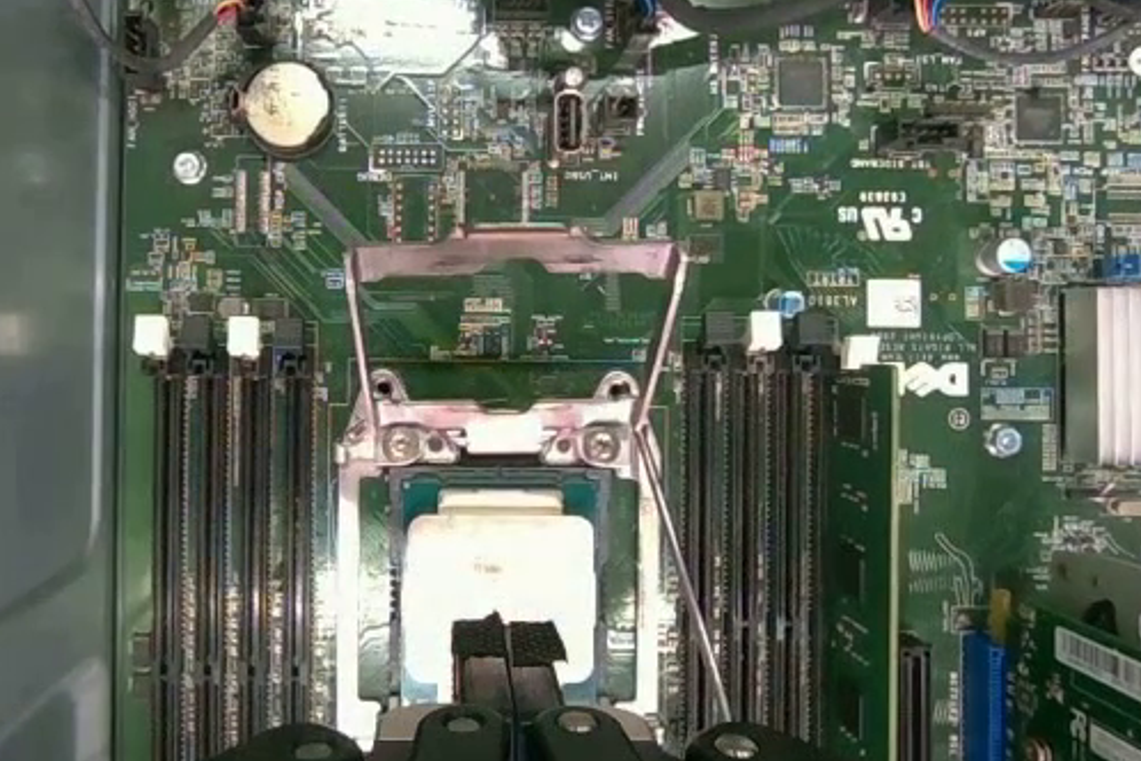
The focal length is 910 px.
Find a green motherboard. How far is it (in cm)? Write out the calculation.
Pixel: (864, 209)
Edge pixels: (120, 397), (1068, 416)
Size in pixels = √((1068 − 120)² + (416 − 397)²) = 948 px
Actual size ≈ 22.8 cm
Distance = focal length × actual size / size in pixels = 910 × 22.8 / 948 = 21.9 cm
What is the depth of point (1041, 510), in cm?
21.6
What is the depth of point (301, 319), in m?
0.199
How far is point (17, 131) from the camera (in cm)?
16.9
